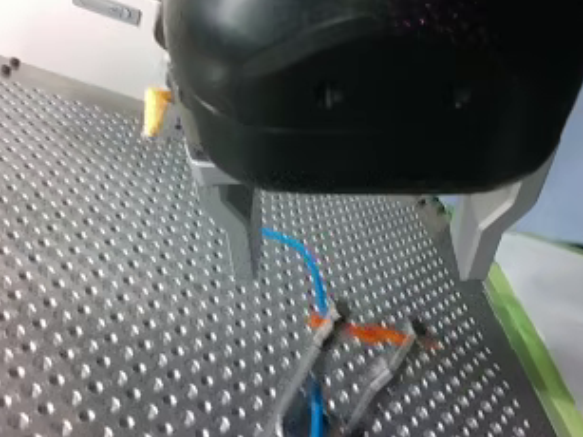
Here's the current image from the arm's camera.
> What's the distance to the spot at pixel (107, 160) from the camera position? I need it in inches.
Roughly 21.4 inches.
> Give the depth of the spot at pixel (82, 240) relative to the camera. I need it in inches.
Roughly 16.8 inches.
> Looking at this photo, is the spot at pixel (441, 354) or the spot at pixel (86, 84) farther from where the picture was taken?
The spot at pixel (86, 84).
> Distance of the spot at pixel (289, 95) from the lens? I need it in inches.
Roughly 3.3 inches.
